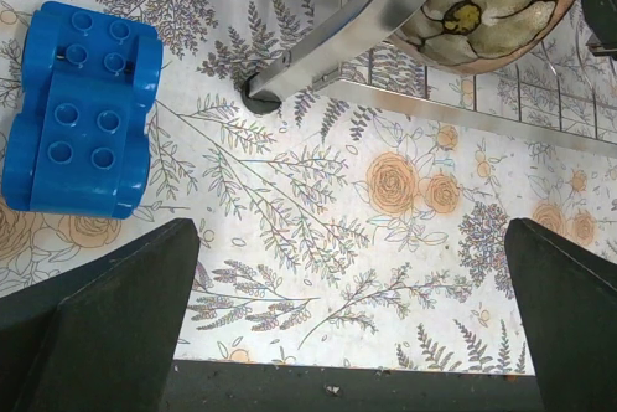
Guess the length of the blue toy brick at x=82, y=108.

0.094 m

